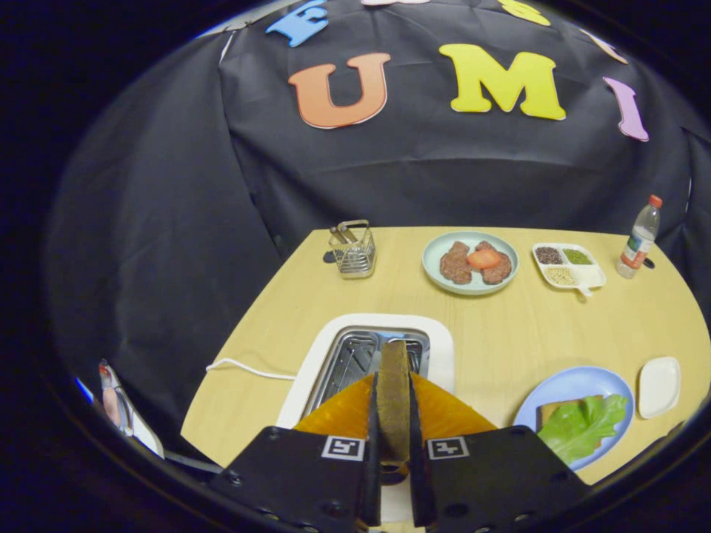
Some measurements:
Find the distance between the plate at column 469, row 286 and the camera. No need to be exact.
From the look of it, the plate at column 469, row 286 is 404 millimeters from the camera.
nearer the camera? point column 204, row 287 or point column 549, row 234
Point column 204, row 287 and point column 549, row 234 differ in depth, and the closer of them is point column 549, row 234.
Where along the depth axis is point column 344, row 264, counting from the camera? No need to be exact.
The camera's distance to point column 344, row 264 comes out to 502 millimeters.
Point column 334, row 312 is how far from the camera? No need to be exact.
From the viewpoint of this photo, point column 334, row 312 is 443 millimeters away.
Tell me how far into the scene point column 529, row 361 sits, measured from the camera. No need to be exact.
The camera is separated from point column 529, row 361 by 247 millimeters.
